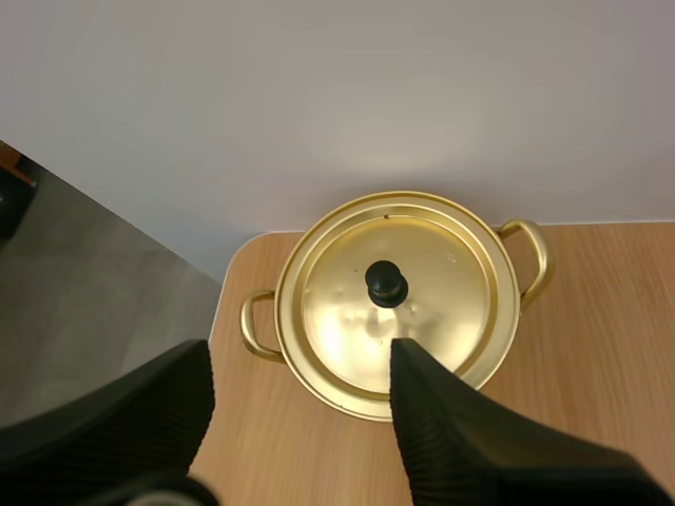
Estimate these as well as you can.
For this image, determine the depth of the lid at (439, 279).
=> 283 mm
Tell me how far into the scene pixel (320, 216) sits, measured from the camera.
=> 400 mm
Give the 3D distance separating pixel (0, 215) and the lid at (439, 279).
=> 1986 mm
Tell me which of pixel (35, 214) and pixel (436, 312) sits nearer to the lens.
=> pixel (436, 312)
I want to know how far pixel (35, 214) is from pixel (436, 312).
=> 1958 mm
What's the depth to pixel (0, 215)?
=> 1632 mm
Find out if pixel (584, 338) is farther than 100 mm from the camera
=> yes
